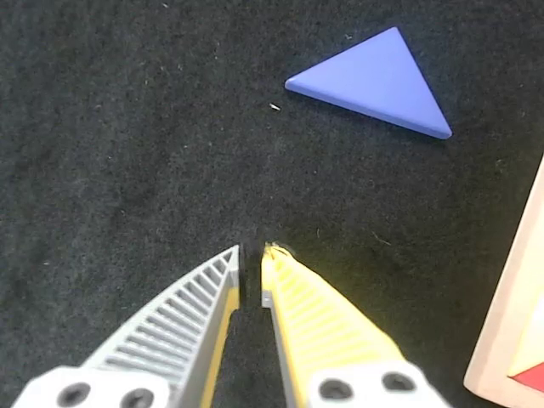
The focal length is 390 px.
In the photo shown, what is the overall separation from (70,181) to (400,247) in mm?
130

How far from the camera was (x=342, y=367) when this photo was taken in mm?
78

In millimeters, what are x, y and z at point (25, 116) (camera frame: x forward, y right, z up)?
(151, -92, 32)

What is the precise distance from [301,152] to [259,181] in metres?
0.02

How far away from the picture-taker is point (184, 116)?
15.1 cm

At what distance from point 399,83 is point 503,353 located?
10.8cm

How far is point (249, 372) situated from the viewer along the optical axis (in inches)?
5.78

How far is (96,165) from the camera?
0.15m

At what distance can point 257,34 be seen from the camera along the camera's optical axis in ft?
0.50

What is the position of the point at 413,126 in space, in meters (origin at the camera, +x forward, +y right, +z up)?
(0.148, 0.057, 0.028)

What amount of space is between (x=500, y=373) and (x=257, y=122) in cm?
13.2

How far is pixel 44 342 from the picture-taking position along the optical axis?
147 mm

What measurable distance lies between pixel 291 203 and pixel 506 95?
0.10 metres

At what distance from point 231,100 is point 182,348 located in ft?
0.32

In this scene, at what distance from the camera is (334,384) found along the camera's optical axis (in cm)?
7.5

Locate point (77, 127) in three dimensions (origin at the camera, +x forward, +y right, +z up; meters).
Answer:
(0.151, -0.072, 0.028)

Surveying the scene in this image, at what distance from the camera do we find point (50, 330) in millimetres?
147

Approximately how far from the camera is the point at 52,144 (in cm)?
15.0
